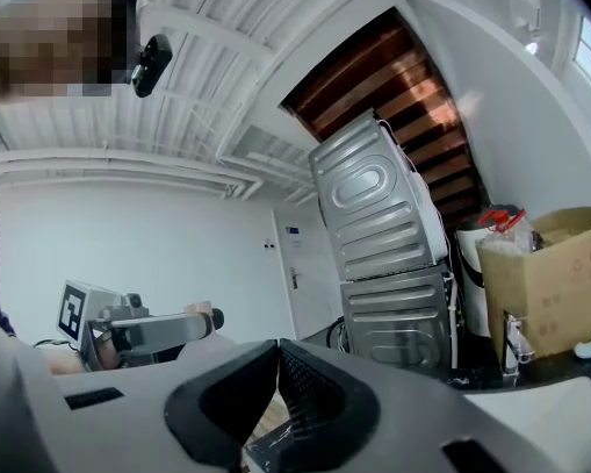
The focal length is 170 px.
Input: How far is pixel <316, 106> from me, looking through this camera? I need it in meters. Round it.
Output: 1.40 m.
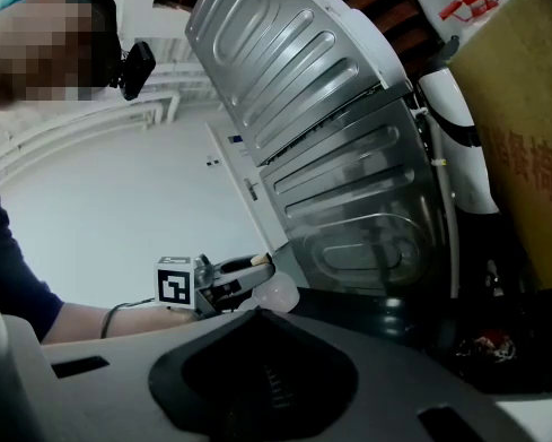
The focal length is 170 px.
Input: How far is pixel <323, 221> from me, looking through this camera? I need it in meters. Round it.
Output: 0.53 m.
